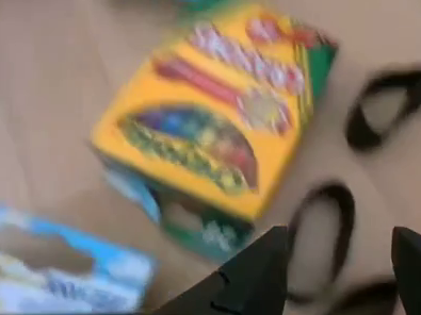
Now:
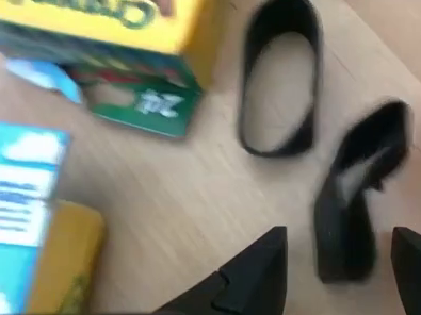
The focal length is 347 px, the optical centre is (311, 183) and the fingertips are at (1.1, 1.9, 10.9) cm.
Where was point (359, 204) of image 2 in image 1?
out of view
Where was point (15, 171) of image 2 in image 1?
[112, 284]
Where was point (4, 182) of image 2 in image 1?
[103, 291]
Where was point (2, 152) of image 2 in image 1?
[106, 268]
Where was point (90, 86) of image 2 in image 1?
[166, 206]
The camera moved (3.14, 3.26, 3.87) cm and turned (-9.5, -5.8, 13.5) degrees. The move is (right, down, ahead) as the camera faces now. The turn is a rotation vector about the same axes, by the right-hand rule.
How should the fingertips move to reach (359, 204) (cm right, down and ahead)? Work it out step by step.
In image 1: out of view, so can't triangulate
Estimated depth ≈ 11.7 cm
Right of the camera = (x − centre x) × depth ÷ focal length = (359 − 311) × 11.7 ÷ 347 = 1.6 cm
Down from the camera = (y − centre y) × depth ÷ focal length = (204 − 183) × 11.7 ÷ 347 = 0.7 cm
Offset = (right, down, depth) − fingertips = (1.6, 0.7, 11.7) − (1.1, 1.9, 10.9) = (0.5, -1.2, 0.8) cm
Between the fingers? maybe
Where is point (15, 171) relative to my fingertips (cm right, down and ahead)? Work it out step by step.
In image 1: (112, 284)
Lens distortion: small
Corrected for the turn = (112, 284) rotated by (9.5, 5.8, -13.5) degrees = (183, 257)
Shift in x = 183 − 15 = 168 px
Pixels from centre = 183 − 311 = -128 px
Depth = (focal length × move right − pixels from centre × move ahead) ÷ shift = (347 × 3.14 − (-128) × 3.87) ÷ 168 = (1089.58 − (-495.36)) ÷ 168 = 1584.94 ÷ 168 = 9.4 cm
Right of the camera = (x − centre x) × depth ÷ focal length = (15 − 311) × 9.4 ÷ 347 = -8.0 cm
Down from the camera = (y − centre y) × depth ÷ focal length = (171 − 183) × 9.4 ÷ 347 = -0.3 cm
Offset = (right, down, depth) − fingertips = (-8.0, -0.3, 9.4) − (1.1, 1.9, 10.9) = (-9.1, -2.2, -1.5) cm
Between the fingers? no
